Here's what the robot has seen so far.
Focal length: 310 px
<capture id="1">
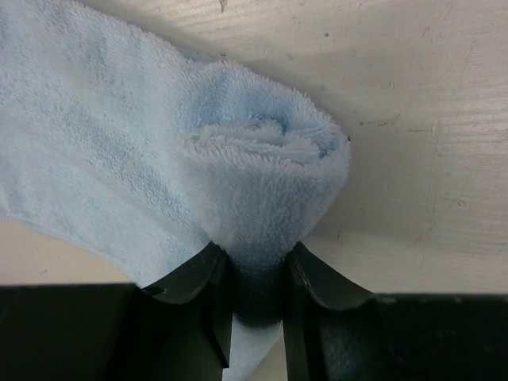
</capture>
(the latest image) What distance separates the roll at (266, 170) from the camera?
About 10.9 centimetres

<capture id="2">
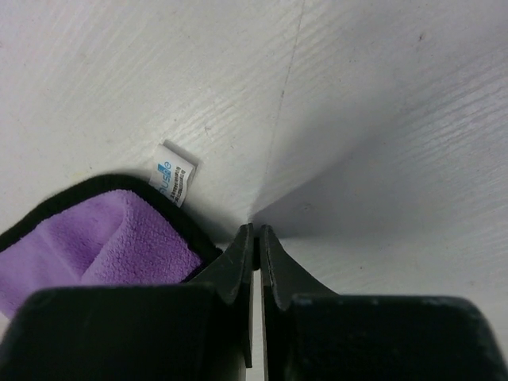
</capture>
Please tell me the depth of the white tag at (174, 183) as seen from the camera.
About 15.2 centimetres

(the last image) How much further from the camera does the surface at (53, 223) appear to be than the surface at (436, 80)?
About 8.1 centimetres

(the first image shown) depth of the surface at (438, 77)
About 11.2 centimetres

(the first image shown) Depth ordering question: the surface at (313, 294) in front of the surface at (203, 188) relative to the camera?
Yes

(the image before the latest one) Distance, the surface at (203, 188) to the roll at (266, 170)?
About 2.7 centimetres

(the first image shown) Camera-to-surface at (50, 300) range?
About 3.3 centimetres

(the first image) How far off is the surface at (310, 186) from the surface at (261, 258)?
About 3.2 centimetres

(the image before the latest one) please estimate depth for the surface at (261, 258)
About 11.7 centimetres

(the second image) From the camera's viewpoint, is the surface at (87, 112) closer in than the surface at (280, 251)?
No

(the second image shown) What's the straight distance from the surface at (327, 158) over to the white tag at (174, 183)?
About 7.4 centimetres

